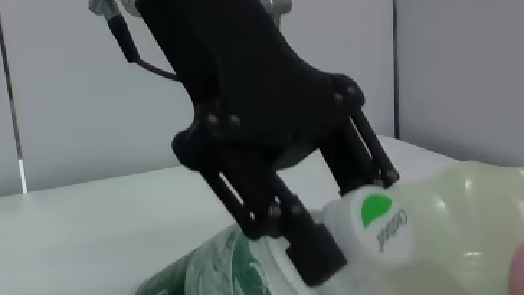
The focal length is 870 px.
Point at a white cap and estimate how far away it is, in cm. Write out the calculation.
Pixel: (370, 225)
Edges: (353, 192), (390, 266)
Apparent size = √((390 − 353)² + (266 − 192)²) = 83 px
True size ≈ 3.1 cm
Distance = focal length × true size / apparent size = 870 × 3.1 / 83 = 32.5 cm
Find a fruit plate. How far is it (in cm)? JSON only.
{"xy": [475, 213], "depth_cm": 56.8}
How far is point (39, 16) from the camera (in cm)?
82.5
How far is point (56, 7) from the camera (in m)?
0.826
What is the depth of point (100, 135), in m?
0.873
